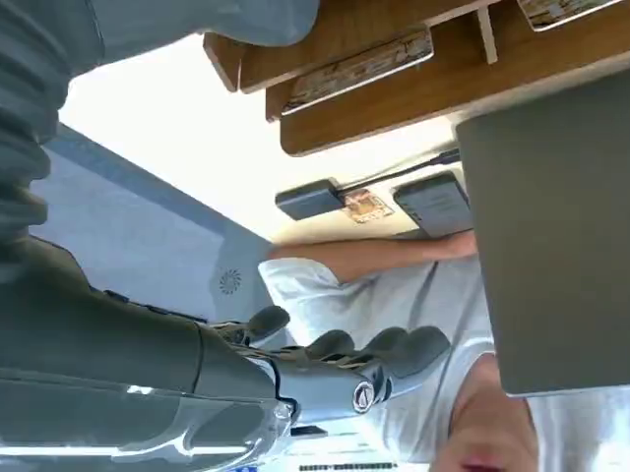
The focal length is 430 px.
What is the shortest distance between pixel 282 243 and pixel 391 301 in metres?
0.183

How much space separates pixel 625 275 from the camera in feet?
0.784

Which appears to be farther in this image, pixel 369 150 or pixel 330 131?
pixel 369 150

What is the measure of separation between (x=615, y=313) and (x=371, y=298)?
0.405m

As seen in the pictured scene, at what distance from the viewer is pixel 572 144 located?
1.005 ft

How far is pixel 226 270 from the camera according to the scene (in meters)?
1.607

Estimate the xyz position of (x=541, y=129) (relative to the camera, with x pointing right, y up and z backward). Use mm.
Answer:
(179, 84, -326)

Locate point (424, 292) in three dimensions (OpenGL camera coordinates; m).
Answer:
(0.160, -0.083, -0.614)

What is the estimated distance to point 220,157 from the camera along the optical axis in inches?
17.14

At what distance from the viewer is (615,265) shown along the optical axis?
0.245 meters

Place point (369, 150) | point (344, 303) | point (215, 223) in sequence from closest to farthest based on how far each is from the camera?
1. point (369, 150)
2. point (344, 303)
3. point (215, 223)

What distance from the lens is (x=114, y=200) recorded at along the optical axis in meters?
2.050

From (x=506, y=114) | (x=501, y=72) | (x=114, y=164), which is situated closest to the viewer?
(x=501, y=72)

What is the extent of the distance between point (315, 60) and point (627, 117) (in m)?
0.261

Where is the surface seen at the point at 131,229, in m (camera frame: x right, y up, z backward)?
(-0.989, 0.034, -2.346)

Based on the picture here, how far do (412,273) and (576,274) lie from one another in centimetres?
38.0

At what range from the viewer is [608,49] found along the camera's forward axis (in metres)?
0.144

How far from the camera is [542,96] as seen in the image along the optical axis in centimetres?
34.3

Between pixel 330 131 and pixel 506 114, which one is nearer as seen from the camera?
pixel 330 131

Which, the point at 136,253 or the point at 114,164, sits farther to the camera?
the point at 136,253

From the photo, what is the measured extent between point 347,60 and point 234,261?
1482 mm

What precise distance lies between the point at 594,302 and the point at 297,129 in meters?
0.197

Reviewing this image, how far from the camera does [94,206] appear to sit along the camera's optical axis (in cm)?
208.7
